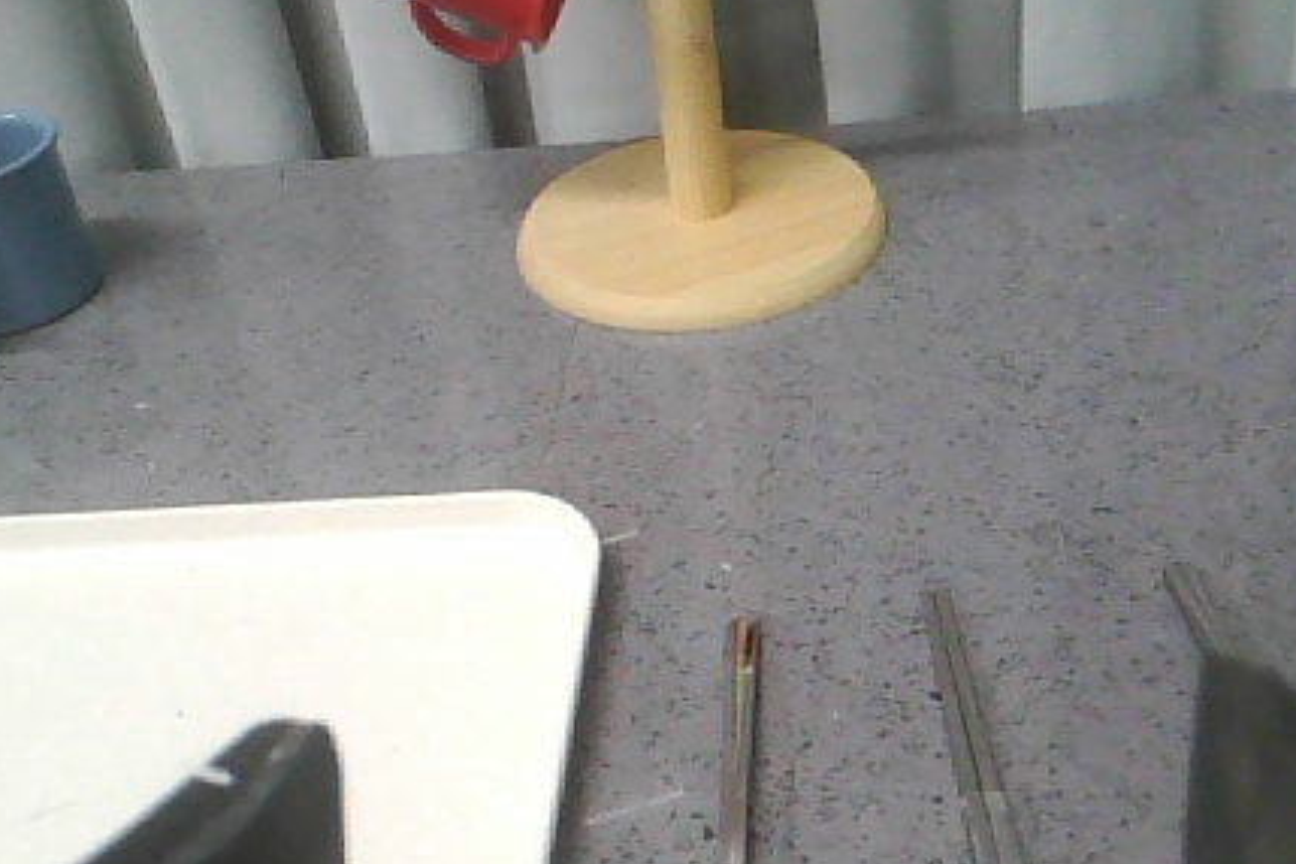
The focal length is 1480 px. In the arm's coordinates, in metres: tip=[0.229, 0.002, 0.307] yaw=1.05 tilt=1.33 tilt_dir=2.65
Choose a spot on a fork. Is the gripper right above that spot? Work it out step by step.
Fork: pixel (741, 823)
Where the gripper would land: below the image
Error right in the image ~ -0.032 m
Error up in the image ~ 0.165 m
Image right, in the arm's axes = (cos(yaw), sin(yaw)) = (cos(1.05), sin(1.05)) = (0.498, 0.867)
Image up, in the arm's axes = (-sin(yaw), cos(yaw)) = (-0.867, 0.498)
Move = error right * image right + error up * image up = -0.032 * (0.498, 0.867) + 0.165 * (-0.867, 0.498) = (-0.159, 0.054) m
Goal = tip + move = (0.229, 0.002) + (-0.159, 0.054) = (0.070, 0.056) m
Distance to move = sqrt((-0.159)**2 + 0.054**2) = 0.168 m
Lined up (within 0.02 m)? 0.168 >= 0.02, so no
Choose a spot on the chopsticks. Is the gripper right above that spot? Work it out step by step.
Chopsticks: pixel (995, 841)
Where the gripper would land: below the image
Error right in the image ~ 0.028 m
Error up in the image ~ 0.156 m
Image right, in the arm's axes = (cos(yaw), sin(yaw)) = (cos(1.05), sin(1.05)) = (0.498, 0.867)
Image up, in the arm's axes = (-sin(yaw), cos(yaw)) = (-0.867, 0.498)
Move = error right * image right + error up * image up = 0.028 * (0.498, 0.867) + 0.156 * (-0.867, 0.498) = (-0.121, 0.102) m
Goal = tip + move = (0.229, 0.002) + (-0.121, 0.102) = (0.108, 0.104) m
Distance to move = sqrt((-0.121)**2 + 0.102**2) = 0.158 m
Lined up (within 0.02 m)? 0.158 >= 0.02, so no
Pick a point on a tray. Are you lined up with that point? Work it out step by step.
Tray: pixel (185, 660)
Where the gripper would land: below the image
Error right in the image ~ -0.190 m
Error up in the image ~ 0.233 m
Image right, in the arm's axes = (cos(yaw), sin(yaw)) = (cos(1.05), sin(1.05)) = (0.498, 0.867)
Image up, in the arm's axes = (-sin(yaw), cos(yaw)) = (-0.867, 0.498)
Move = error right * image right + error up * image up = -0.190 * (0.498, 0.867) + 0.233 * (-0.867, 0.498) = (-0.297, -0.049) m
Goal = tip + move = (0.229, 0.002) + (-0.297, -0.049) = (-0.068, -0.047) m
Distance to move = sqrt((-0.297)**2 + (-0.049)**2) = 0.301 m
Lined up (within 0.02 m)? 0.301 >= 0.02, so no
